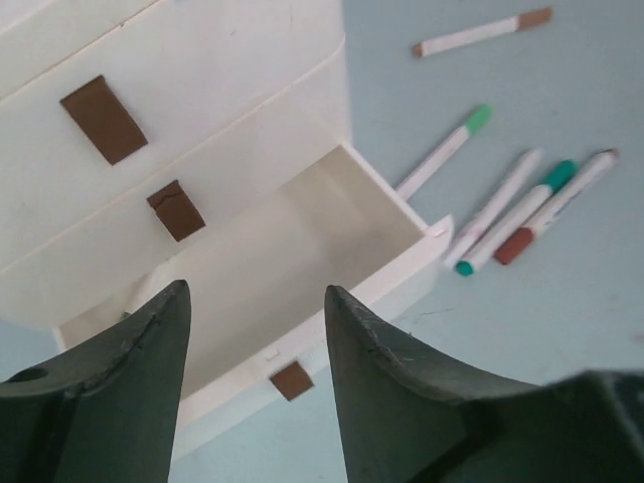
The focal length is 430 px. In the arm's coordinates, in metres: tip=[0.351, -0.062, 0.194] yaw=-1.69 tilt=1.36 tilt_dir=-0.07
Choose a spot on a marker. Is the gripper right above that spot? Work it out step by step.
Marker: pixel (604, 161)
Spot straight below the gripper: (306, 367)
Offset right in the picture ≈ 0.223 m
Offset up in the picture ≈ 0.145 m
Picture right, in the arm's axes = (cos(yaw), sin(yaw)) = (cos(-1.69), sin(-1.69)) = (-0.119, -0.993)
Picture up, in the arm's axes = (-sin(yaw), cos(yaw)) = (0.993, -0.119)
Move = offset right × picture right + offset up × picture up = 0.223 × (-0.119, -0.993) + 0.145 × (0.993, -0.119) = (0.117, -0.239) m
New position = tip + move = (0.351, -0.062) + (0.117, -0.239) = (0.468, -0.301) m
Length of the move = √(0.117² + (-0.239)²) = 0.266 m
Lined up (within 0.02 m)? 0.266 ≥ 0.02, so no
